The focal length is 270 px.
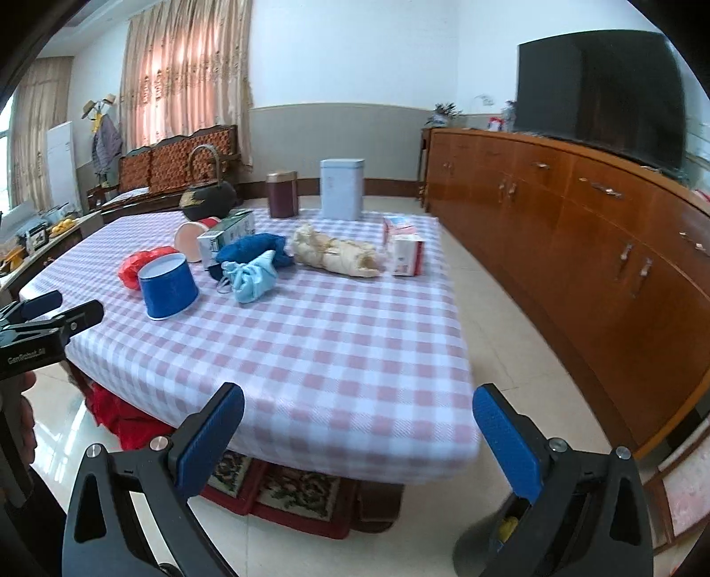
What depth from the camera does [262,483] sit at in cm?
41.7

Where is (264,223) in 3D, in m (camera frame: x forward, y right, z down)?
(0.534, -0.196, -0.175)

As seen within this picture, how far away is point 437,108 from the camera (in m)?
1.928

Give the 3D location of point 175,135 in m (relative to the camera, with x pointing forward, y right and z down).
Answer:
(1.979, -1.937, -1.813)

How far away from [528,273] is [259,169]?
8.364ft

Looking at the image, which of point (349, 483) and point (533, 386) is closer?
point (349, 483)

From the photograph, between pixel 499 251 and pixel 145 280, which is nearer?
pixel 145 280

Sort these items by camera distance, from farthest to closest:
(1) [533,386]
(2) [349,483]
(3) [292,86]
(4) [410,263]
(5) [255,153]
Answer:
(5) [255,153], (3) [292,86], (1) [533,386], (2) [349,483], (4) [410,263]

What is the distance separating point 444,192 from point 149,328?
201.9 cm

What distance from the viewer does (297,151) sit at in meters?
2.332

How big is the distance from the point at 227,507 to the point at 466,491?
0.515 meters

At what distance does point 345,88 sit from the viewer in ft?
6.553

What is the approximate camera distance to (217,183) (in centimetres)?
53.1

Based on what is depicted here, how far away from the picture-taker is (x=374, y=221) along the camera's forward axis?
21.22 inches

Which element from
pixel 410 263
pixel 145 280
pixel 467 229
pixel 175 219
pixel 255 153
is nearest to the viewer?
pixel 145 280

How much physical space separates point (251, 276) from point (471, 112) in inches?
101.62

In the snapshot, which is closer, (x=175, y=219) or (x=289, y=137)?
(x=175, y=219)

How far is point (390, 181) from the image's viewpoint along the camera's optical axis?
2584 mm

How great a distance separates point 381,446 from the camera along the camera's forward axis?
0.559 feet

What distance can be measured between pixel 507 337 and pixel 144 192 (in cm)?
320.2

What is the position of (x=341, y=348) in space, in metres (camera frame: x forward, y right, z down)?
(0.239, -0.014, 0.037)

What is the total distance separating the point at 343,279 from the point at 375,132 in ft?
8.376

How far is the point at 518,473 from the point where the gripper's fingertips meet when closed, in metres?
0.085

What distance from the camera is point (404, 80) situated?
6.427 ft

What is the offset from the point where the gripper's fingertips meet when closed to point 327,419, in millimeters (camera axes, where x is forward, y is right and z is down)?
(51, -22, 44)

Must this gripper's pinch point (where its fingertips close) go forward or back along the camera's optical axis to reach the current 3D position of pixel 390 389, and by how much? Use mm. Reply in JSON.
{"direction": "forward", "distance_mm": 72}

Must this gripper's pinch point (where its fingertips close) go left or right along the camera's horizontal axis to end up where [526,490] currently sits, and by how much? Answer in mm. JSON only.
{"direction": "right", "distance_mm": 51}
